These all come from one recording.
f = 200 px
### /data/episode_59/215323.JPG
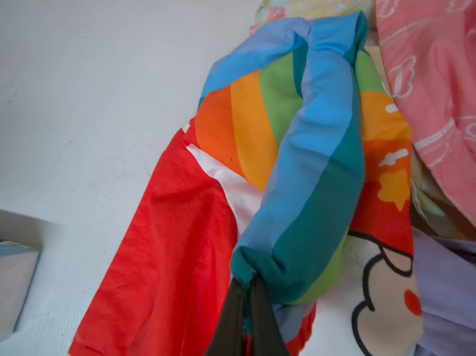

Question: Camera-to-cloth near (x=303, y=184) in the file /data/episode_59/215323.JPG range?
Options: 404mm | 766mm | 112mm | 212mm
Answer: 112mm

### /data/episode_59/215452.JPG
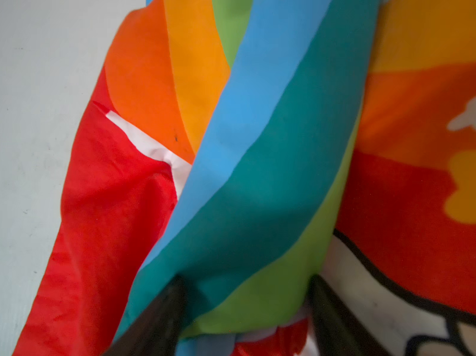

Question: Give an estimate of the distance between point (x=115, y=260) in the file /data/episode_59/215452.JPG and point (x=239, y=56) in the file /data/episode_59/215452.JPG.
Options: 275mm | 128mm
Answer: 128mm

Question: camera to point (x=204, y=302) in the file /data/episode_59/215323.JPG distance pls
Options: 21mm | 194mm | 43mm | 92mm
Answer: 194mm

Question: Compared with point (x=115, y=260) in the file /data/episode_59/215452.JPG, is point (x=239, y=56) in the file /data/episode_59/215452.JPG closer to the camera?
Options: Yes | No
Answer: Yes

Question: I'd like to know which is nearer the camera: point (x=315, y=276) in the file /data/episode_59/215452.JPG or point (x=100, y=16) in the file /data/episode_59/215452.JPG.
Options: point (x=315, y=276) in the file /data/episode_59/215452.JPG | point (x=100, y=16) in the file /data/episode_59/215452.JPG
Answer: point (x=315, y=276) in the file /data/episode_59/215452.JPG

